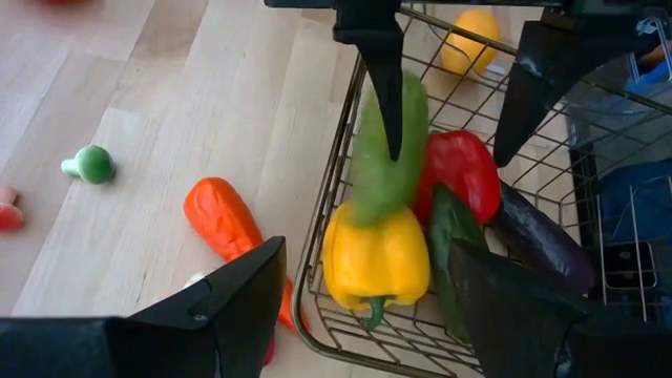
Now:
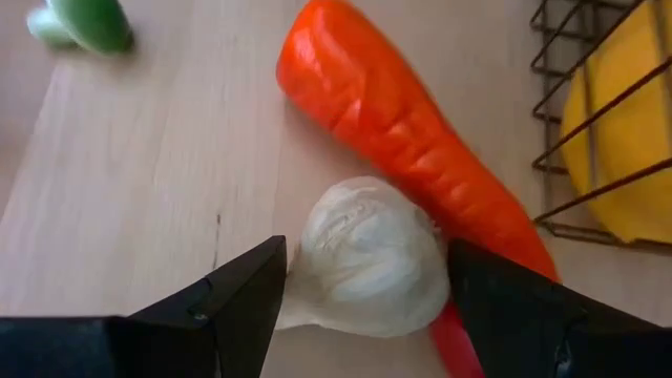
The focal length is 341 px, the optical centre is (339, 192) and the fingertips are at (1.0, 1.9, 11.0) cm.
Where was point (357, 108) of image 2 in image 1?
[215, 233]
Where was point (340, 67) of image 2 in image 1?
[211, 213]
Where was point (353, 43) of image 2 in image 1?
[219, 202]
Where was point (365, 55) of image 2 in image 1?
[223, 208]
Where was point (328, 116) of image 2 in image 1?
[204, 233]
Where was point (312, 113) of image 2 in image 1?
[197, 230]
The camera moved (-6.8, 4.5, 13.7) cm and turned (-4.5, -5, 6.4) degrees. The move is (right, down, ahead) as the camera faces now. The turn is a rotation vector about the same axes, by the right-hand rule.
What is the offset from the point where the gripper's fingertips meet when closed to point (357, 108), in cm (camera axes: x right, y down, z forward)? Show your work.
In image 1: (215, 233)
Lens distortion: small
Without the rotation = (215, 233) rotated by (4.5, 5, -6.4) degrees = (252, 217)
Parallax in y = 217 − 108 = 109 px
Pixels from centre = 217 − 192 = 25 px
Depth = (focal length × move down − pixels from centre × move ahead) / parallax = (341 × 4.5 − 25 × 13.7) / 109 = (1534.5 − 342.5) / 109 = 1192 / 109 = 10.9 cm
Right of the camera = (x − centre x) × depth / focal length = (357 − 339) × 10.9 / 341 = 0.6 cm
Down from the camera = (y − centre y) × depth / focal length = (108 − 192) × 10.9 / 341 = -2.7 cm
Offset = (right, down, depth) − fingertips = (0.6, -2.7, 10.9) − (1.0, 1.9, 11.0) = (-0.4, -4.6, -0.1) cm
Between the fingers? no
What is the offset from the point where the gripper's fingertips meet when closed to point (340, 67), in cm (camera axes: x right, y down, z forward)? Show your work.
In image 1: (211, 213)
Lens distortion: small
Without the rotation = (211, 213) rotated by (4.5, 5, -6.4) degrees = (246, 198)
Parallax in y = 198 − 67 = 131 px
Pixels from centre = 198 − 192 = 6 px
Depth = (focal length × move down − pixels from centre × move ahead) / parallax = (341 × 4.5 − 6 × 13.7) / 131 = (1534.5 − 82.2) / 131 = 1452.3 / 131 = 11.1 cm
Right of the camera = (x − centre x) × depth / focal length = (340 − 339) × 11.1 / 341 = 0.0 cm
Down from the camera = (y − centre y) × depth / focal length = (67 − 192) × 11.1 / 341 = -4.1 cm
Offset = (right, down, depth) − fingertips = (0.0, -4.1, 11.1) − (1.0, 1.9, 11.0) = (-1.0, -6.0, 0.1) cm
Between the fingers? no
